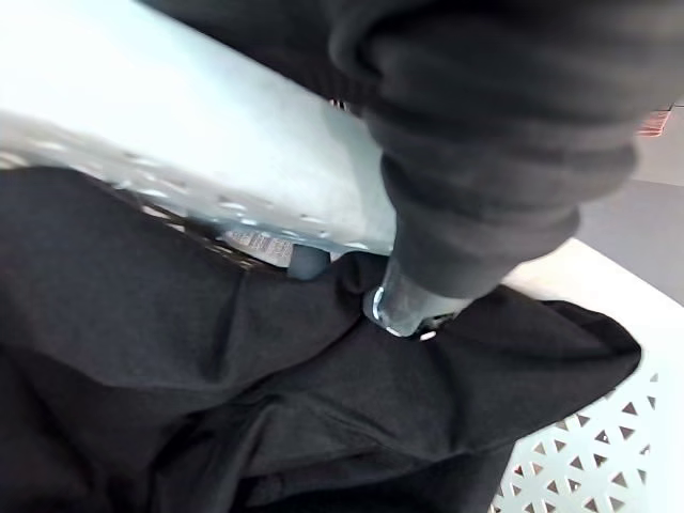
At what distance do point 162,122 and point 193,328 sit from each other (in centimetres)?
5.4

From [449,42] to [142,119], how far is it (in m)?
0.063

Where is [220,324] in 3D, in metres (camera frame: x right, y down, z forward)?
(-0.038, 0.017, 0.094)

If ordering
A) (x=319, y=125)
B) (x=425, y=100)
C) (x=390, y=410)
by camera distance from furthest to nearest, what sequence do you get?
1. (x=390, y=410)
2. (x=319, y=125)
3. (x=425, y=100)

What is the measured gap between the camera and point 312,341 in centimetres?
9.9

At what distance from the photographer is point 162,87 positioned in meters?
0.068

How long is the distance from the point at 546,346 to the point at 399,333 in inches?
2.04

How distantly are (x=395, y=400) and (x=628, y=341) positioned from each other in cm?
8.6

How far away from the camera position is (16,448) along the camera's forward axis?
0.088 metres

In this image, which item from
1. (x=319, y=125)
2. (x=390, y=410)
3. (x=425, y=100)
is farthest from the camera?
(x=390, y=410)

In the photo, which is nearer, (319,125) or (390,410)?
(319,125)

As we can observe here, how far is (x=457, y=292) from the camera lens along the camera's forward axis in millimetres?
82

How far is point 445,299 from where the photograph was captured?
0.279 feet

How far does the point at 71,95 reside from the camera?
6.5 cm

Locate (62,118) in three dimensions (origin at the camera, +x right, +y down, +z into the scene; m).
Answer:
(-0.060, -0.031, 0.066)

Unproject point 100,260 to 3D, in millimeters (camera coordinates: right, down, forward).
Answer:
(-68, -2, 87)

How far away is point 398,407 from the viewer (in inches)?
4.26

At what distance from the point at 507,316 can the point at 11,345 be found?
0.492ft

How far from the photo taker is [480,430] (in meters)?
0.109

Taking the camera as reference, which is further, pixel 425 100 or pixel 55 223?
pixel 55 223

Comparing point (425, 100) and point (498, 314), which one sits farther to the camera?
point (498, 314)

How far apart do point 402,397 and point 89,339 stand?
9.4 centimetres

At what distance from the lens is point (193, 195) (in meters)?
0.088
